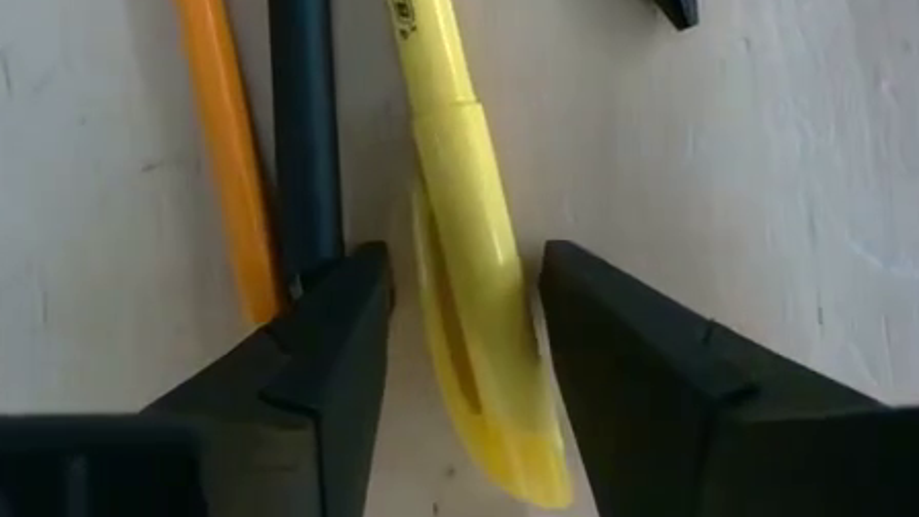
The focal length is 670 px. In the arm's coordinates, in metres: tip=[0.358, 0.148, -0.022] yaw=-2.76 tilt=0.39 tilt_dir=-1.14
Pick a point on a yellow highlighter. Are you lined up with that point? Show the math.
Yellow highlighter: pixel (450, 185)
Going straight down, the gripper lands at: (481, 281)
Gap right in the picture ≈ -0.006 m
Gap up in the picture ≈ 0.015 m
Picture right, in the arm's axes = (cos(yaw), sin(yaw)) = (cos(-2.76), sin(-2.76)) = (-0.928, -0.372)
Picture up, in the arm's axes = (-sin(yaw), cos(yaw)) = (0.372, -0.928)
Move = gap right × picture right + gap up × picture up = -0.006 × (-0.928, -0.372) + 0.015 × (0.372, -0.928) = (0.011, -0.012) m
Goal = tip + move = (0.358, 0.148) + (0.011, -0.012) = (0.369, 0.136) m
Distance to move = √(0.011² + (-0.012)²) = 0.016 m
Lined up (within 0.02 m)? 0.016 < 0.02, so yes
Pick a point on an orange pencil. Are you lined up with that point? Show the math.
Orange pencil: pixel (204, 64)
Going straight down, the gripper lands at: (481, 281)
Gap right in the picture ≈ -0.039 m
Gap up in the picture ≈ 0.032 m
Picture right, in the arm's axes = (cos(yaw), sin(yaw)) = (cos(-2.76), sin(-2.76)) = (-0.928, -0.372)
Picture up, in the arm's axes = (-sin(yaw), cos(yaw)) = (0.372, -0.928)
Move = gap right × picture right + gap up × picture up = -0.039 × (-0.928, -0.372) + 0.032 × (0.372, -0.928) = (0.048, -0.015) m
Goal = tip + move = (0.358, 0.148) + (0.048, -0.015) = (0.406, 0.133) m
Distance to move = √(0.048² + (-0.015)²) = 0.050 m
Lined up (within 0.02 m)? 0.050 ≥ 0.02, so no
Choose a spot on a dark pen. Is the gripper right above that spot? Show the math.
Dark pen: pixel (300, 64)
Going straight down, the gripper lands at: (481, 281)
Gap right in the picture ≈ -0.026 m
Gap up in the picture ≈ 0.032 m
Picture right, in the arm's axes = (cos(yaw), sin(yaw)) = (cos(-2.76), sin(-2.76)) = (-0.928, -0.372)
Picture up, in the arm's axes = (-sin(yaw), cos(yaw)) = (0.372, -0.928)
Move = gap right × picture right + gap up × picture up = -0.026 × (-0.928, -0.372) + 0.032 × (0.372, -0.928) = (0.036, -0.020) m
Goal = tip + move = (0.358, 0.148) + (0.036, -0.020) = (0.394, 0.128) m
Distance to move = √(0.036² + (-0.020)²) = 0.041 m
Lined up (within 0.02 m)? 0.041 ≥ 0.02, so no
